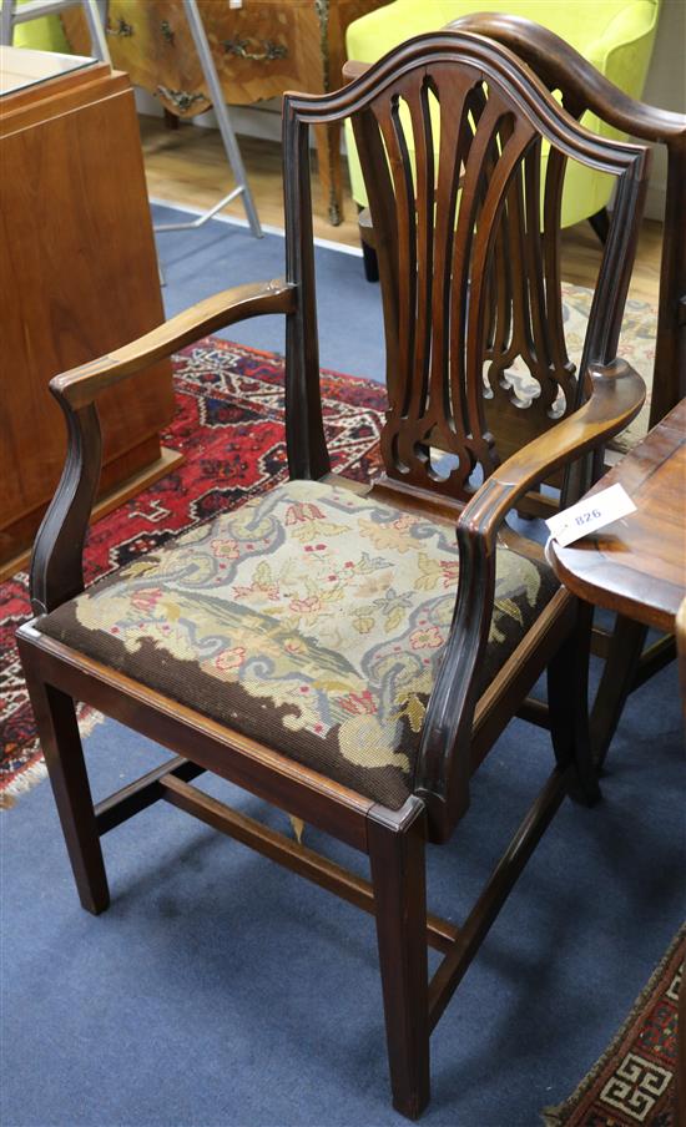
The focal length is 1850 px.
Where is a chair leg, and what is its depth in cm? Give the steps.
Location: (403, 953)
Edge pixels: (410, 1117), (413, 805)
Apparent span = √((413 - 410)² + (1117 - 805)²) = 312 px
Real span ≈ 33.8 cm
Distance from the camera = focal length · real span / apparent span = 1850 · 33.8 / 312 = 200.4 cm
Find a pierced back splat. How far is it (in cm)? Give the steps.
Location: (468, 249)
Edge pixels: (449, 33), (468, 496)
Apparent span = √((468 - 449)² + (496 - 33)²) = 463 px
Real span ≈ 55.4 cm
Distance from the camera = focal length · real span / apparent span = 1850 · 55.4 / 463 = 221.4 cm
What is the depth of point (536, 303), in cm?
221.9
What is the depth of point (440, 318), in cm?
221.5
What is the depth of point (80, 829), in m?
2.330
